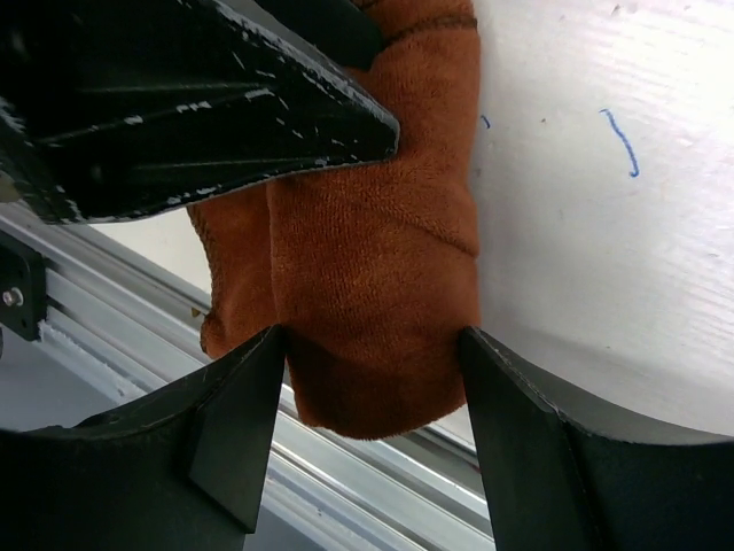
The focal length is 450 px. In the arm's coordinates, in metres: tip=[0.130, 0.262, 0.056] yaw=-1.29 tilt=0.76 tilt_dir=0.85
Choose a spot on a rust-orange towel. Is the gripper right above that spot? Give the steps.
Rust-orange towel: pixel (360, 263)
Spot straight below the gripper: (372, 337)
Error right in the image ≈ 0.003 m
Error up in the image ≈ 0.027 m
Image right, in the arm's axes = (cos(yaw), sin(yaw)) = (cos(-1.29), sin(-1.29)) = (0.277, -0.961)
Image up, in the arm's axes = (-sin(yaw), cos(yaw)) = (0.961, 0.277)
Move = error right × image right + error up × image up = 0.003 × (0.277, -0.961) + 0.027 × (0.961, 0.277) = (0.027, 0.005) m
New position = tip + move = (0.130, 0.262) + (0.027, 0.005) = (0.157, 0.267) m
Length of the move = √(0.027² + 0.005²) = 0.027 m
Lined up (within 0.02 m)? 0.027 ≥ 0.02, so no
